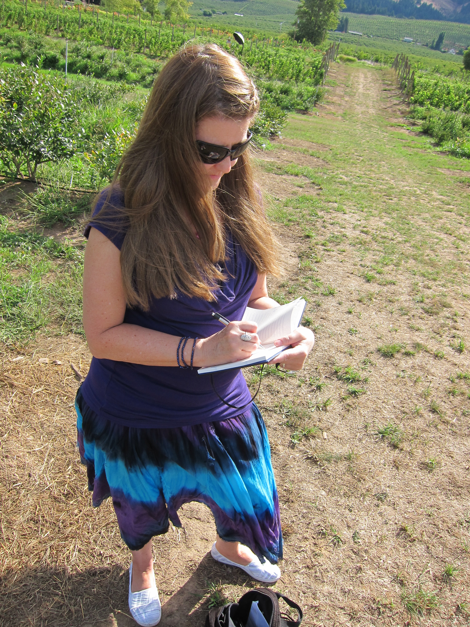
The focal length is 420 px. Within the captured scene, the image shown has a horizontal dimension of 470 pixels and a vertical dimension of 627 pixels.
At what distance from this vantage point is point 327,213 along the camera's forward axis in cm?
646

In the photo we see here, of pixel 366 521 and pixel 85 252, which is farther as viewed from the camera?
pixel 366 521

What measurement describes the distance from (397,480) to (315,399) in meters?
0.76

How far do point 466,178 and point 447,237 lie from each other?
185 inches

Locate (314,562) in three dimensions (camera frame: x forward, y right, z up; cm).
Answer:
(206, 39, -121)

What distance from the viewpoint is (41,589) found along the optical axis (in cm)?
175

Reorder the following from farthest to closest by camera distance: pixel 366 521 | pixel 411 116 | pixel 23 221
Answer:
1. pixel 411 116
2. pixel 23 221
3. pixel 366 521

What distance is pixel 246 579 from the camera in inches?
74.7

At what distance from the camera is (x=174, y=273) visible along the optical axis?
1217 mm

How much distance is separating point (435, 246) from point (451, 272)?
33.2 inches

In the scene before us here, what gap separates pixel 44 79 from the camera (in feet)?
18.1

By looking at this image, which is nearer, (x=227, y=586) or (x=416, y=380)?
(x=227, y=586)

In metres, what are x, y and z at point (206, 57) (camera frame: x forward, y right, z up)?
(1.13, -0.08, 0.69)

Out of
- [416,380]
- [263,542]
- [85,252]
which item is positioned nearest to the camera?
[85,252]

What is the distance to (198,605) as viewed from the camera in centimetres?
179

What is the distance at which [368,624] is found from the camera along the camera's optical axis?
1.84 m

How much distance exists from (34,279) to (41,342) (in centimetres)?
76

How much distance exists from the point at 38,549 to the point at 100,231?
1.58m

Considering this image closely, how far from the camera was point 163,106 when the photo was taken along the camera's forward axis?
1133 mm

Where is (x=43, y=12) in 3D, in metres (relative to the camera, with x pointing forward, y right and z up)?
(30.81, -14.01, 21.93)

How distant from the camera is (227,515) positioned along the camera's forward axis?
1.45m

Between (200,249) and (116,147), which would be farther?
(116,147)

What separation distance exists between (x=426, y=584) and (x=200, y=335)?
5.77 feet
